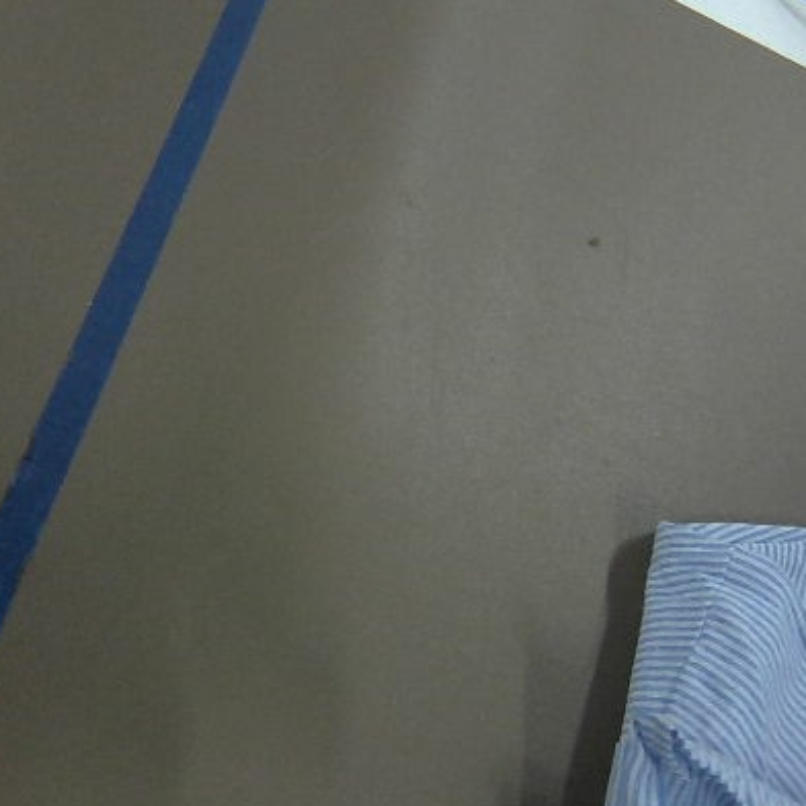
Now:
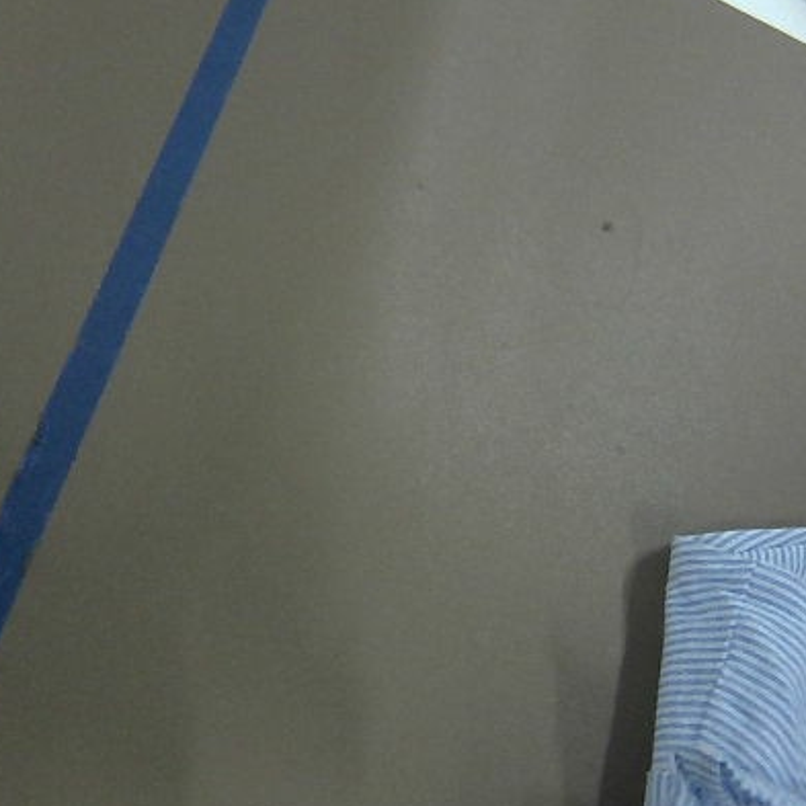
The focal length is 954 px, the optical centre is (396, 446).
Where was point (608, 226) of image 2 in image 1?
[595, 242]
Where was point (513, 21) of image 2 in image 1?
[502, 38]
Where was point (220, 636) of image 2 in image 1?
[210, 649]
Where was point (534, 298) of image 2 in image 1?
[521, 313]
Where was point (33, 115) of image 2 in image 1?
[27, 133]
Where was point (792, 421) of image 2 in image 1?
[776, 434]
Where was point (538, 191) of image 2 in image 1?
[525, 207]
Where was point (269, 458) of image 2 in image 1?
[259, 472]
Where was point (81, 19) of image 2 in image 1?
[73, 38]
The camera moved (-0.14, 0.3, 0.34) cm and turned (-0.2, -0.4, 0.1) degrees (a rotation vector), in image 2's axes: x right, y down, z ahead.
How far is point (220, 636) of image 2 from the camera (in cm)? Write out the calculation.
Match in image 1: (210, 649)
Lens distortion: small
Corrected for the turn = (210, 649) rotated by (0.2, 0.4, -0.1) degrees = (217, 646)
Shift in y = 646 − 636 = 10 px
Pixels from centre = 646 − 446 = 200 px
Depth = (focal length × move down − pixels from centre × move ahead) ÷ shift = (954 × 0.3 − 200 × 0.34) ÷ 10 = (286.2 − 68) ÷ 10 = 218.2 ÷ 10 = 21.8 cm
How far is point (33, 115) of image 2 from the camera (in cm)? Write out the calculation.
Match in image 1: (27, 133)
Lens distortion: small
Corrected for the turn = (27, 133) rotated by (0.2, 0.4, -0.1) degrees = (34, 131)
Shift in y = 131 − 115 = 16 px
Pixels from centre = 131 − 446 = -315 px
Depth = (focal length × move down − pixels from centre × move ahead) ÷ shift = (954 × 0.3 − (-315) × 0.34) ÷ 16 = (286.2 − (-107.1)) ÷ 16 = 393.3 ÷ 16 = 24.6 cm
